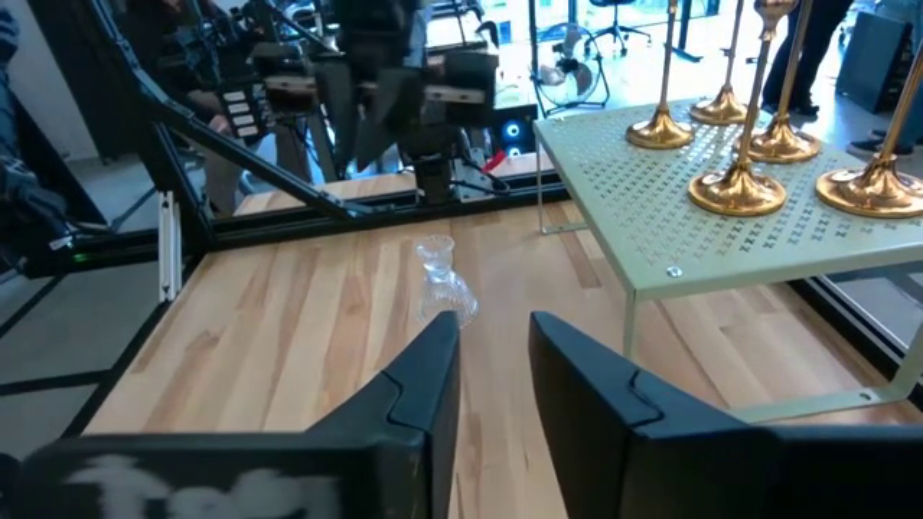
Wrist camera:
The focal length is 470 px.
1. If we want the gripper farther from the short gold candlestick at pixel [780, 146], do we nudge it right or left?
left
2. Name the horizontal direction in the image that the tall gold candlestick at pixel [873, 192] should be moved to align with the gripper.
left
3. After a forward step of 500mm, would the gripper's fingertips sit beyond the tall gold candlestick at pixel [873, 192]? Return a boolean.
true
